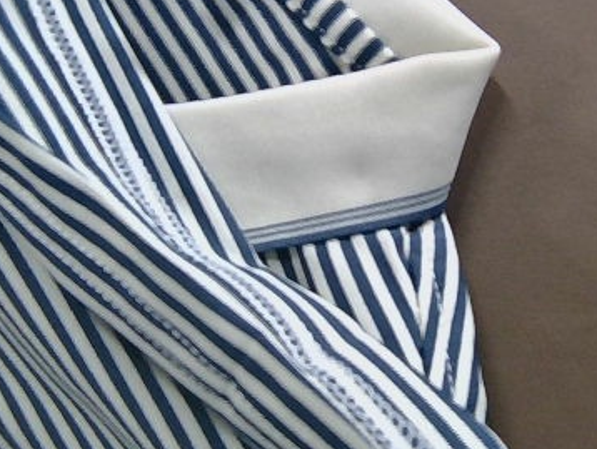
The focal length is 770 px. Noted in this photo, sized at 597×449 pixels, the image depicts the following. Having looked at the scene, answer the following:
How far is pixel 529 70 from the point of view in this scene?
0.197 meters

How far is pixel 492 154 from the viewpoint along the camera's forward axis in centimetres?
19.9

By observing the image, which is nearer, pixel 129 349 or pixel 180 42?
pixel 129 349

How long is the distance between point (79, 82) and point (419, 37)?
3.31 inches

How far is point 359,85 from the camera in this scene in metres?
0.190

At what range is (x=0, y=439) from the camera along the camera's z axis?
0.207 m

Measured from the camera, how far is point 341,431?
0.156 metres

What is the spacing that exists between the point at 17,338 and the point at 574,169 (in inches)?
5.76

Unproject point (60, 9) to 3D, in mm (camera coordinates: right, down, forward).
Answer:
(-59, -53, 197)

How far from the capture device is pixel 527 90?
7.76 inches

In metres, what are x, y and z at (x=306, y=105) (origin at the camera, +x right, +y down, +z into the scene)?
(0.002, -0.030, 0.193)

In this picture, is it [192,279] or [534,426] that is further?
[534,426]

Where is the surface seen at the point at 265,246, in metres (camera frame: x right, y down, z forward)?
(-0.008, 0.006, 0.197)

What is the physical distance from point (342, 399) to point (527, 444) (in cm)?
6.8

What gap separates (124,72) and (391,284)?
0.279ft

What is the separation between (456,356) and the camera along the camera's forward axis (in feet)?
0.615

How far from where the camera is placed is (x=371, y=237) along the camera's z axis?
19.5 cm

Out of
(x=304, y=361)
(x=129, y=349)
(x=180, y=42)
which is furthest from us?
(x=180, y=42)

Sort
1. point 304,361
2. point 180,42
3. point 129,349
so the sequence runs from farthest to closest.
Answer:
point 180,42
point 129,349
point 304,361

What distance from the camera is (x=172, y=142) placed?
193 mm

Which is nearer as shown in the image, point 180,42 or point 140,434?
point 140,434

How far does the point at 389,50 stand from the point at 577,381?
0.098 m

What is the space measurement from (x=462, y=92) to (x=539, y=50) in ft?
0.086
